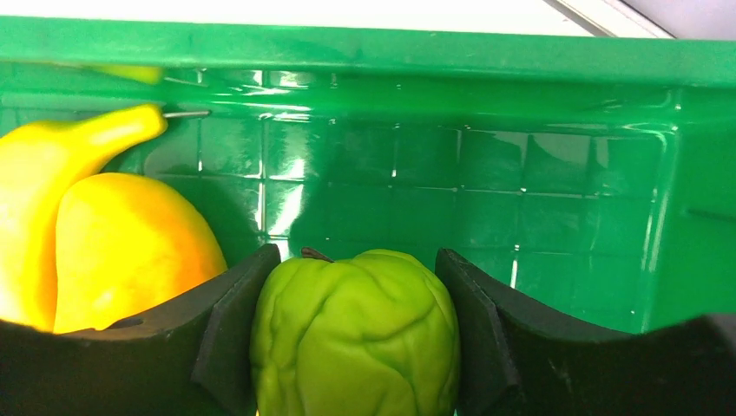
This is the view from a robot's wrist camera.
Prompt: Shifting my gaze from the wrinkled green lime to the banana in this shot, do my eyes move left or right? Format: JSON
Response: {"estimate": "left"}

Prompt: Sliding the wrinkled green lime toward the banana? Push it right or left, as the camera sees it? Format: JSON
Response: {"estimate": "left"}

